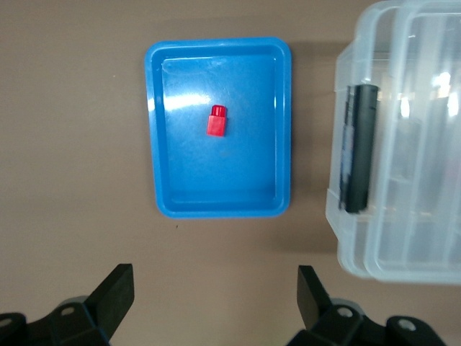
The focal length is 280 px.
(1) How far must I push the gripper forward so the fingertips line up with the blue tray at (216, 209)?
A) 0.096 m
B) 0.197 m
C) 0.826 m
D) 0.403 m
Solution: D)
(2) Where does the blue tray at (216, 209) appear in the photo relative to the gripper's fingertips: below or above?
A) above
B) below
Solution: A)
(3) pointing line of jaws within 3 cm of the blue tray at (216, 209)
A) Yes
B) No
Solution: B)
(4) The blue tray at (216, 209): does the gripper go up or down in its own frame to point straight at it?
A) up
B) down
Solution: B)
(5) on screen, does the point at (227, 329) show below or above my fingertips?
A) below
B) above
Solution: A)
